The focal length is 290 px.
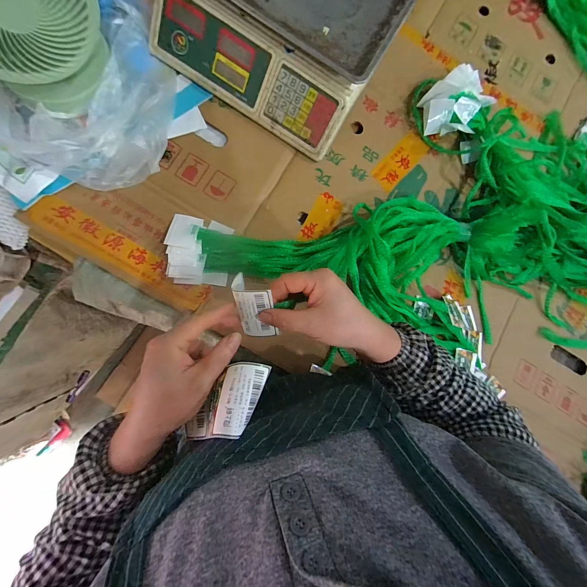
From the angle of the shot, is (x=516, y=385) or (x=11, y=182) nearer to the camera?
(x=11, y=182)

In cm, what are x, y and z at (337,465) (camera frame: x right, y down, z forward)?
(3.2, 12.5, 21.3)

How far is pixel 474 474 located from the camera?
0.213 m

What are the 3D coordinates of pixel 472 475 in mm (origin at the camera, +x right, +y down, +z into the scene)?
(131, 133, 214)

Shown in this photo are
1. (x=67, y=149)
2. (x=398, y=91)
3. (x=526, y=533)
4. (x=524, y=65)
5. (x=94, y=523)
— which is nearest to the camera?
(x=526, y=533)

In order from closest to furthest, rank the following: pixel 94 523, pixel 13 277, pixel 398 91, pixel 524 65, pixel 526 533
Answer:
pixel 526 533 → pixel 94 523 → pixel 13 277 → pixel 398 91 → pixel 524 65

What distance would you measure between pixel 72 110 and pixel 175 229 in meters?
0.244

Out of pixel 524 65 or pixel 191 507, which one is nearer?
pixel 191 507

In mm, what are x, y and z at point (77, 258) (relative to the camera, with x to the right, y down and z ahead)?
(-325, -52, 441)

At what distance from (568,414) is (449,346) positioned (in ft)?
0.972

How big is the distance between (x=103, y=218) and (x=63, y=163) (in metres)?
0.087

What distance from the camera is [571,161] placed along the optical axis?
57.6 centimetres

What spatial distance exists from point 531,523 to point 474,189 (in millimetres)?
509

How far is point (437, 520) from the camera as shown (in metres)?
0.185

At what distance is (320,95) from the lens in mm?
450

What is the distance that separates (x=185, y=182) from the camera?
47.4cm

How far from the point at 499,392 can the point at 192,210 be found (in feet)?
2.010

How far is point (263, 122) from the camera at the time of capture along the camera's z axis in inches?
19.33

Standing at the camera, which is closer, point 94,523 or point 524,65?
point 94,523

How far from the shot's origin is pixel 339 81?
1.454 feet

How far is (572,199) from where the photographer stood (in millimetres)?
518

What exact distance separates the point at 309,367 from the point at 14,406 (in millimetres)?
771

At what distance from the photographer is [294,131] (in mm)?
486
